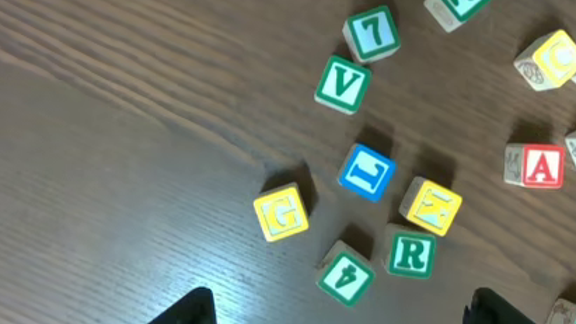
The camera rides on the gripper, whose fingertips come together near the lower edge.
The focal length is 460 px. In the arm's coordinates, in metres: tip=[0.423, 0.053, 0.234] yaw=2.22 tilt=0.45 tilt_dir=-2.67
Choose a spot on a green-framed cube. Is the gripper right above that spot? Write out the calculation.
Green-framed cube: pixel (369, 28)
Spot straight below the gripper: (305, 195)
Offset right in the picture ≈ 0.039 m
Offset up in the picture ≈ 0.115 m
Picture right, in the arm's axes = (cos(yaw), sin(yaw)) = (cos(2.22), sin(2.22)) = (-0.605, 0.797)
Picture up, in the arm's axes = (-sin(yaw), cos(yaw)) = (-0.797, -0.605)
Move = offset right × picture right + offset up × picture up = 0.039 × (-0.605, 0.797) + 0.115 × (-0.797, -0.605) = (-0.115, -0.038) m
New position = tip + move = (0.423, 0.053) + (-0.115, -0.038) = (0.308, 0.015) m
Distance to move = √((-0.115)² + (-0.038)²) = 0.121 m
Lined up (within 0.02 m)? 0.121 ≥ 0.02, so no
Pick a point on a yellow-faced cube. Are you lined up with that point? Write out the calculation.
Yellow-faced cube: pixel (279, 206)
Spot straight below the gripper: (305, 195)
Offset right in the picture ≈ -0.019 m
Offset up in the picture ≈ -0.005 m
Picture right, in the arm's axes = (cos(yaw), sin(yaw)) = (cos(2.22), sin(2.22)) = (-0.605, 0.797)
Picture up, in the arm's axes = (-sin(yaw), cos(yaw)) = (-0.797, -0.605)
Move = offset right × picture right + offset up × picture up = -0.019 × (-0.605, 0.797) + (-0.005) × (-0.797, -0.605) = (0.015, -0.012) m
New position = tip + move = (0.423, 0.053) + (0.015, -0.012) = (0.438, 0.041) m
Distance to move = √(0.015² + (-0.012)²) = 0.019 m
Lined up (within 0.02 m)? 0.019 < 0.02, so yes
